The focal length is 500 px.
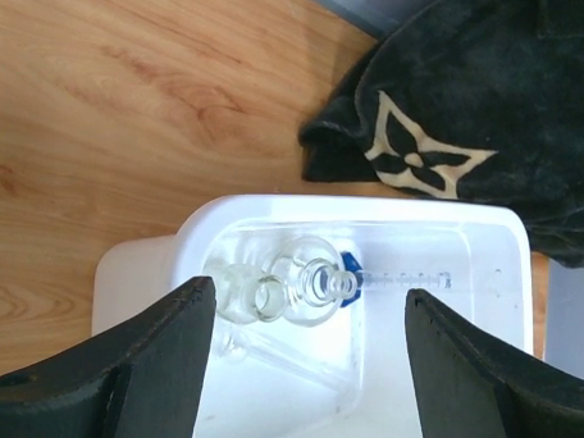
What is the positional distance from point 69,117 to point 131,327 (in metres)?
0.302

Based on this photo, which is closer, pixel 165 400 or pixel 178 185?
pixel 165 400

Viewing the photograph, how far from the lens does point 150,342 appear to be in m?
0.095

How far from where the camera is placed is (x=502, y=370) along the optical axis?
0.083m

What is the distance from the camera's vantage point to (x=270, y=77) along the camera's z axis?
1.563ft

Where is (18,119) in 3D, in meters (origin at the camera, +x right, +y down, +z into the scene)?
(-0.183, -0.066, 0.341)

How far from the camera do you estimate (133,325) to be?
105 mm

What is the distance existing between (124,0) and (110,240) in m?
0.185

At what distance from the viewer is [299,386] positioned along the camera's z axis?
1.587 feet

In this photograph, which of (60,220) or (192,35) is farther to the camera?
(192,35)

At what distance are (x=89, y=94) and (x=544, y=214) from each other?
444mm

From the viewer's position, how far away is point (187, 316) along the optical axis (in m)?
0.118

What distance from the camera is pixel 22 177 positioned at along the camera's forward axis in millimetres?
341

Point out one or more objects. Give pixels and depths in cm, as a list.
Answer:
- flask (322, 283): 41.6 cm
- bin (494, 302): 43.0 cm

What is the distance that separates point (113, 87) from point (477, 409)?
367 mm

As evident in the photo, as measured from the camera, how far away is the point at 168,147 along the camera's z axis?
40.9 centimetres

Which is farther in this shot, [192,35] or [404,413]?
[404,413]

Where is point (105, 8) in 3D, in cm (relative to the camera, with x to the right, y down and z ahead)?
(-14.0, -15.8, 38.1)
